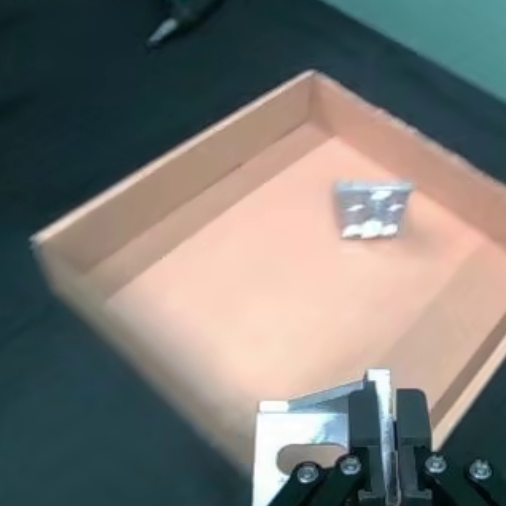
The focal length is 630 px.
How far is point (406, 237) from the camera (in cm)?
37.4
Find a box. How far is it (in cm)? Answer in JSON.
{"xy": [215, 269], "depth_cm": 33.9}
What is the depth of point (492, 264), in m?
0.37
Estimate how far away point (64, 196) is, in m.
0.36
